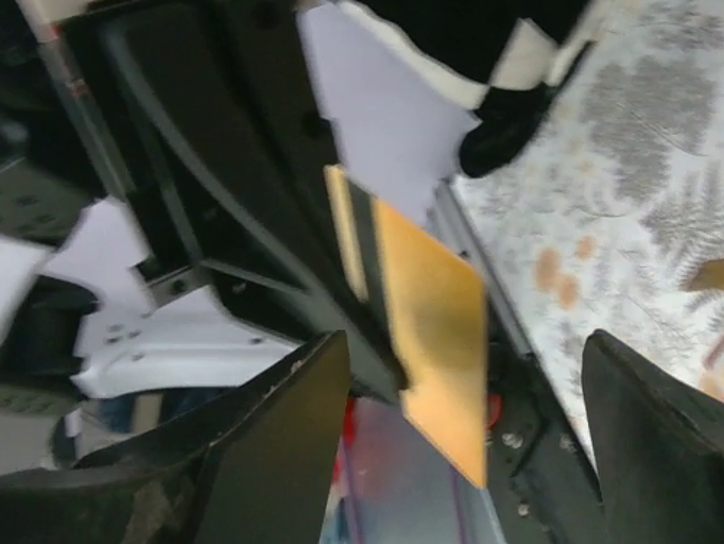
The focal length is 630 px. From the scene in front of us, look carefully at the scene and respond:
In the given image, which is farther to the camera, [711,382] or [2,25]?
[711,382]

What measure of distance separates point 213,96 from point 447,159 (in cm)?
63.8

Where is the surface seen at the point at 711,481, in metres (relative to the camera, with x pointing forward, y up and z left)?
(0.063, -0.023, -0.038)

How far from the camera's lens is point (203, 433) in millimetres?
88

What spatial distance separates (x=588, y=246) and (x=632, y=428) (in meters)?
0.390

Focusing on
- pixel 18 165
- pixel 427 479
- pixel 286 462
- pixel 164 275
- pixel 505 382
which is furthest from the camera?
pixel 427 479

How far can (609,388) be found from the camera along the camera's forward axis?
11.2 centimetres

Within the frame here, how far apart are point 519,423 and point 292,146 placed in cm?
38.5

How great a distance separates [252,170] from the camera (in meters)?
0.180

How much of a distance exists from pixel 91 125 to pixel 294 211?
0.061 m

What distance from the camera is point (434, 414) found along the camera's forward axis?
0.174 meters

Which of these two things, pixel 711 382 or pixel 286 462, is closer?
pixel 286 462

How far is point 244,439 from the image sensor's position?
0.282ft

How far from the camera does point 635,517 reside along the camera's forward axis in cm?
9.4

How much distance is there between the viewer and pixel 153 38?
0.555ft

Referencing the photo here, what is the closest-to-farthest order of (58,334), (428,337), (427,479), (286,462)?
(286,462) < (428,337) < (58,334) < (427,479)

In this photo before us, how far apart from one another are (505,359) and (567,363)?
81 mm

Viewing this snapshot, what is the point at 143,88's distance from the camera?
0.565ft

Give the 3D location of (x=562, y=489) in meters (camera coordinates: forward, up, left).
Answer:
(0.441, -0.159, -0.147)

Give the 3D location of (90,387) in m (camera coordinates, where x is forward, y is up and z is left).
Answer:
(0.485, -0.082, 0.191)

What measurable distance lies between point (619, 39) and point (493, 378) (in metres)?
0.304

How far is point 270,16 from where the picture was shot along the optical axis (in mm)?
180

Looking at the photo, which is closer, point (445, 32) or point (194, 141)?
point (194, 141)
